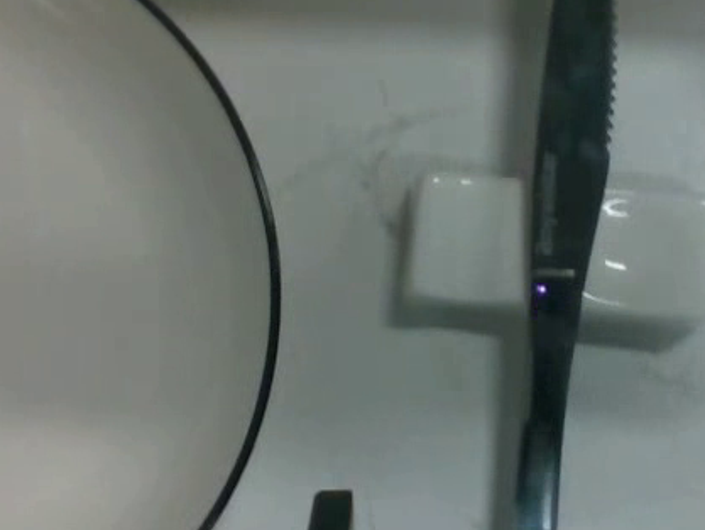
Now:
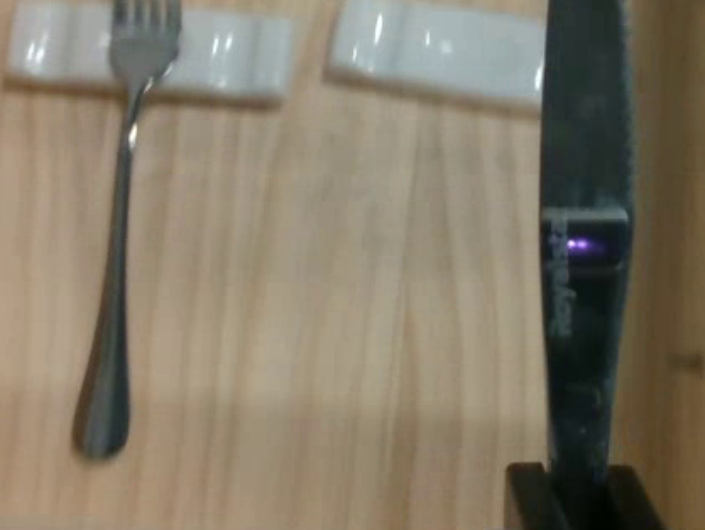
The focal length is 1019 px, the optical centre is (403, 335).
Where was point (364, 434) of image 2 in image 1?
out of view
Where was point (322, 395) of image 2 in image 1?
out of view
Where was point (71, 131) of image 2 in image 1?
out of view
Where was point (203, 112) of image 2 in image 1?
out of view
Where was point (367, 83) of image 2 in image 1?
out of view
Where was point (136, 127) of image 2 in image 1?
out of view
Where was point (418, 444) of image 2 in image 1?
out of view
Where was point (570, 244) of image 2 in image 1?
moved
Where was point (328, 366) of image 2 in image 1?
out of view
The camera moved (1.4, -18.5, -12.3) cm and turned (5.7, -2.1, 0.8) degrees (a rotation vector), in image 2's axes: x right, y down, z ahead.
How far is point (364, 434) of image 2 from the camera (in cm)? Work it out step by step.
In image 1: out of view, so can't triangulate
Depth ≈ 40.3 cm
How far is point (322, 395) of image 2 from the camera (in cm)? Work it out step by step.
In image 1: out of view, so can't triangulate
Depth ≈ 40.6 cm
